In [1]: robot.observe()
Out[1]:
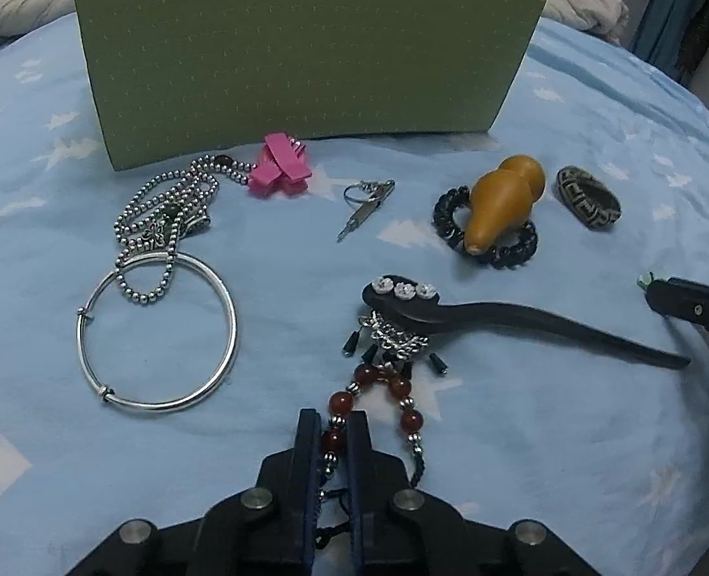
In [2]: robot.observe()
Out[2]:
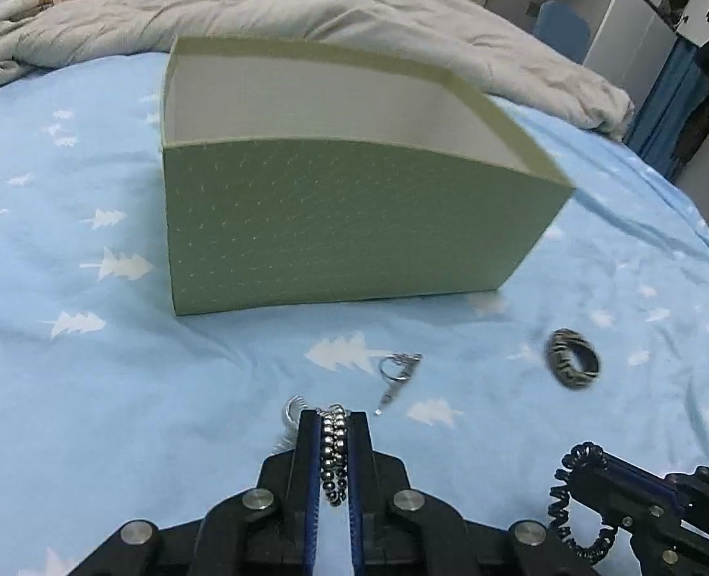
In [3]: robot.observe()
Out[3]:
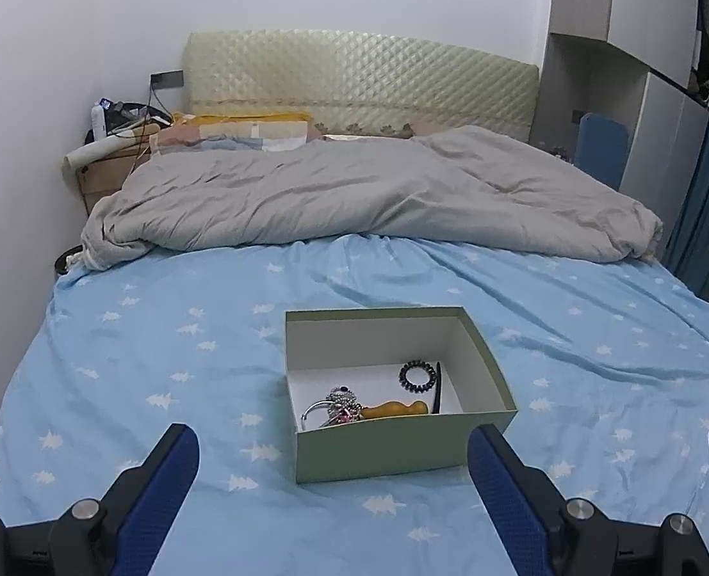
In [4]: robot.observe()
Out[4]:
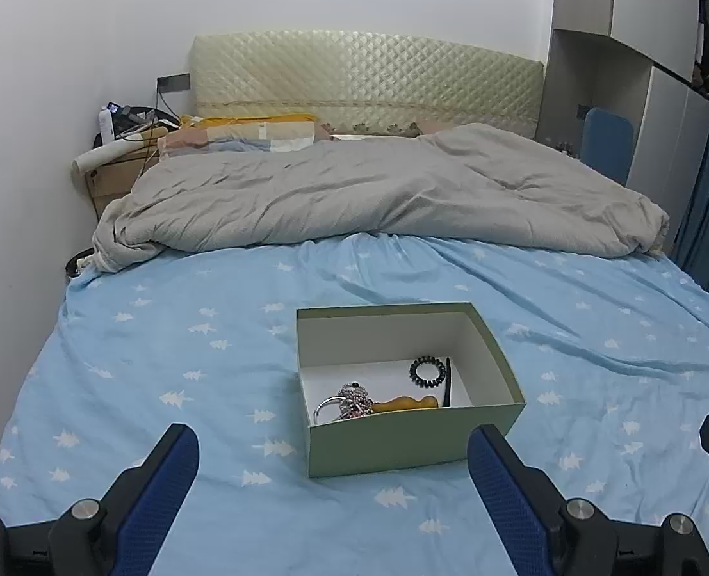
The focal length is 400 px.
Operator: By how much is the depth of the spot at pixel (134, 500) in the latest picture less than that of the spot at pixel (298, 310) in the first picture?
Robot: 7.4 cm
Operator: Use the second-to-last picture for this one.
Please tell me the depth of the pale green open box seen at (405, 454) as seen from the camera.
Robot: 40.3 cm
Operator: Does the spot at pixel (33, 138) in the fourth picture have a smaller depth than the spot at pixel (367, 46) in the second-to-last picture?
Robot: Yes
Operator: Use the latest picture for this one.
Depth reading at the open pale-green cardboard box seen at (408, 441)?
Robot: 40.1 cm
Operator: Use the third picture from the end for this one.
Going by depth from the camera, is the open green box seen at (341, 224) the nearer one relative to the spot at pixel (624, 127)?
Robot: Yes
